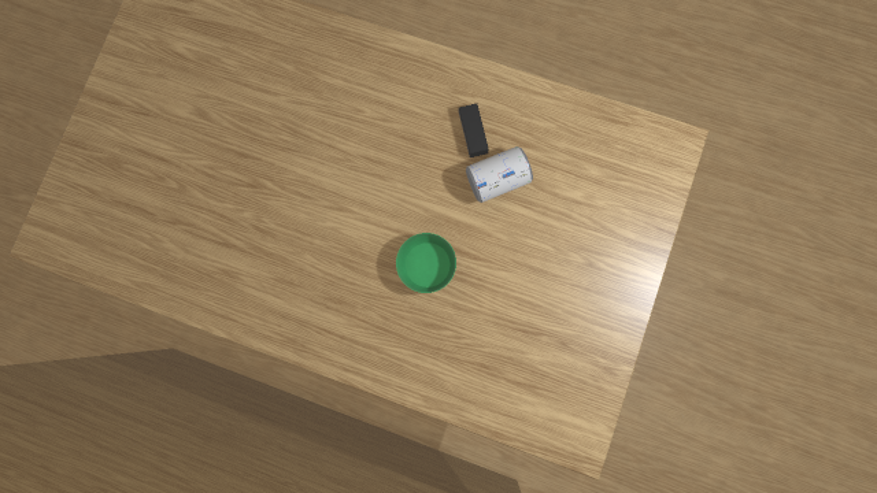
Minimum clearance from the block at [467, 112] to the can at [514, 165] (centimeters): 1.8 cm
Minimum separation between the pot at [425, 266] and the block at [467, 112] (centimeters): 17.2 cm
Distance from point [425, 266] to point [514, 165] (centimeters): 25.6 cm
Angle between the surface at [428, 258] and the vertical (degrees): 90°
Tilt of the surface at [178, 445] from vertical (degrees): 0°
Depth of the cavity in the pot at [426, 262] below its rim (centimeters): 4.3 cm
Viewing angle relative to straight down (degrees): 8°
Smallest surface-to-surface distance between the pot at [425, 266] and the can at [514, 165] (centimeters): 9.8 cm
